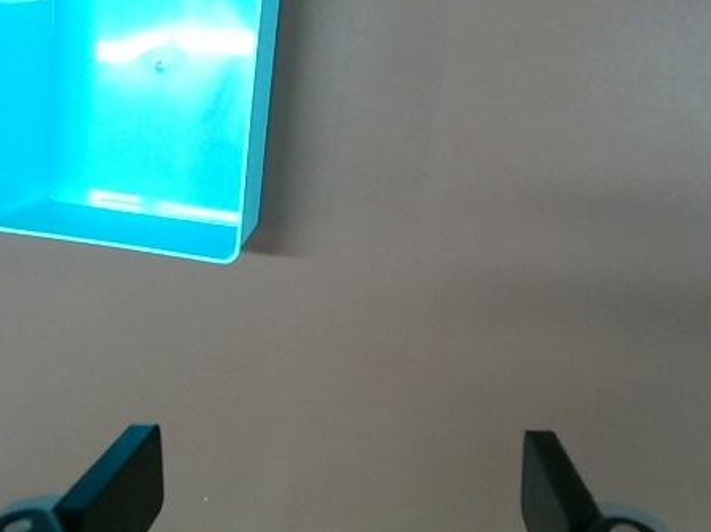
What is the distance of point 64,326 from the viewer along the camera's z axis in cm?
67.7

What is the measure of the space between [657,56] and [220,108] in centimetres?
42.2

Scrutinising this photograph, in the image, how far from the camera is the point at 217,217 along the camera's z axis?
63.1cm

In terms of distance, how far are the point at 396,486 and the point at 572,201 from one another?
0.362 metres

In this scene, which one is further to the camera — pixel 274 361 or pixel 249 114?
pixel 274 361

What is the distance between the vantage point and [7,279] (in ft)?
2.198

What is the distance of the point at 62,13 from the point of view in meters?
0.595

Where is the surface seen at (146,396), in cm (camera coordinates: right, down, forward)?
(-22.8, 14.2, 68.9)

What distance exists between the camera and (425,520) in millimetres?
696

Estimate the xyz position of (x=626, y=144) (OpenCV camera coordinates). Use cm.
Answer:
(26.1, -11.7, 57.5)

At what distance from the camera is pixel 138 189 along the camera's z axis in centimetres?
63.3

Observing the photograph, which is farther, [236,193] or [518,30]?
[236,193]

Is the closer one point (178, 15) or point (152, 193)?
point (178, 15)

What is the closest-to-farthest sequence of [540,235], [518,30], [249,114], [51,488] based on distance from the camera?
[249,114] → [518,30] → [540,235] → [51,488]

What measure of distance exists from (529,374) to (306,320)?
24.0 cm

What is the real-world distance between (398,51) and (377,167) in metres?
0.112

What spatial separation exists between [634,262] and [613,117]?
0.476ft

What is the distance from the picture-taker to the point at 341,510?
703 millimetres

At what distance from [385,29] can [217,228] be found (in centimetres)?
25.4

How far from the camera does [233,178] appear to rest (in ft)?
2.033

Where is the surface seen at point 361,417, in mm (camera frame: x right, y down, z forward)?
(7, 162, 672)

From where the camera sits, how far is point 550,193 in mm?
593

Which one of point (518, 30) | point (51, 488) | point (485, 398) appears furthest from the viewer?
point (51, 488)
